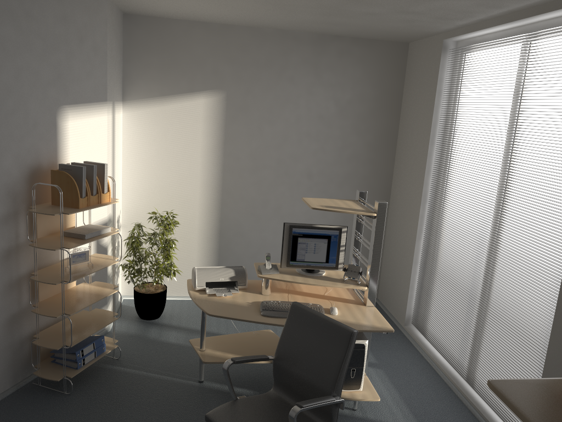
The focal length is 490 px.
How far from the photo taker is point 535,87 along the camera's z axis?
3.35m

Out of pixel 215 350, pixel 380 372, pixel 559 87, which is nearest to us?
pixel 559 87

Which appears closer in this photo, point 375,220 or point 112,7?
point 375,220

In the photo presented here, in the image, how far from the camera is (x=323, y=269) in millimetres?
3968

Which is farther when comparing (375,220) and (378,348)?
(378,348)

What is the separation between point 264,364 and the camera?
4252 mm

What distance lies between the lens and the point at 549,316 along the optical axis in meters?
3.12

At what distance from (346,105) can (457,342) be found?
8.81ft

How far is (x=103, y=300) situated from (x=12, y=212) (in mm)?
1409

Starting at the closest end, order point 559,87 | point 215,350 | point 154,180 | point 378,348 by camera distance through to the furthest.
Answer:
point 559,87 < point 215,350 < point 378,348 < point 154,180

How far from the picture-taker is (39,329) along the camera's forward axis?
3.81 metres

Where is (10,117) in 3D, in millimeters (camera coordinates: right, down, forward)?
(-1828, -632, 3285)

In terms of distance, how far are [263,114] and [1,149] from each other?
266 centimetres

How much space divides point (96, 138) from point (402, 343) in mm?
3462

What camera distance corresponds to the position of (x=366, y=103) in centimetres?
537

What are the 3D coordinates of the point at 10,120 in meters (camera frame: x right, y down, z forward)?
(-1.83, -0.61, 3.29)

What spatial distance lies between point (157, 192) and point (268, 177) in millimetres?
1214

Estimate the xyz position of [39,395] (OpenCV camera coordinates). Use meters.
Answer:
(-1.78, 1.36, 3.58)

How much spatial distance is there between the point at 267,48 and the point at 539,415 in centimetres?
450

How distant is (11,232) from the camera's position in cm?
342

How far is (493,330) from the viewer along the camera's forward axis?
12.2 feet

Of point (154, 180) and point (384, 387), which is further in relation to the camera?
point (154, 180)

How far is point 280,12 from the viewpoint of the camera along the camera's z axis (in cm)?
417
